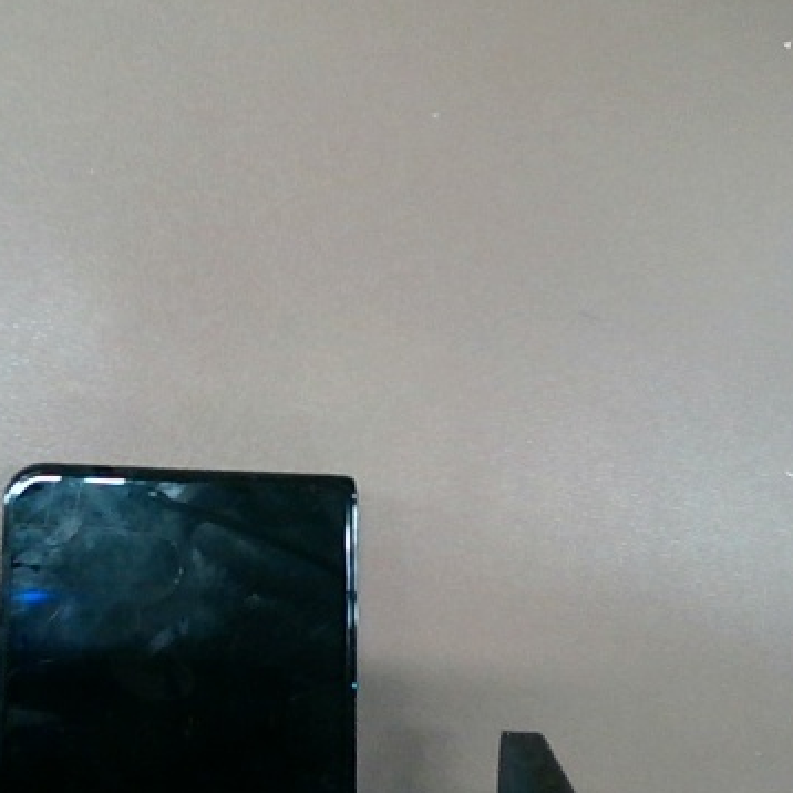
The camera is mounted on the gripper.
> Do we move right or left to line up with the phone at (178, 681)?
left
> How far from the camera would you say the phone at (178, 681) is, in centimeters?
15.0
> Work out whether, in its camera frame, the gripper shifts up or down to point straight at the phone at (178, 681).
up
